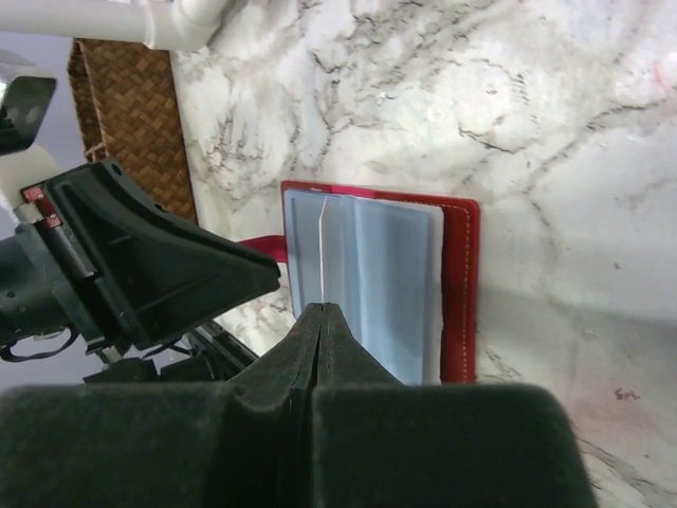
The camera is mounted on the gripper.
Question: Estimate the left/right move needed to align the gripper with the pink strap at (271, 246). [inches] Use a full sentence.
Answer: Taken left-right from the claw, the pink strap at (271, 246) is located 1.7 in left.

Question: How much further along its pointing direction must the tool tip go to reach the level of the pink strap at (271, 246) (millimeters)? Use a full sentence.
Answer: Moving straight along its axis, the tool tip reaches the level of the pink strap at (271, 246) after 120 mm.

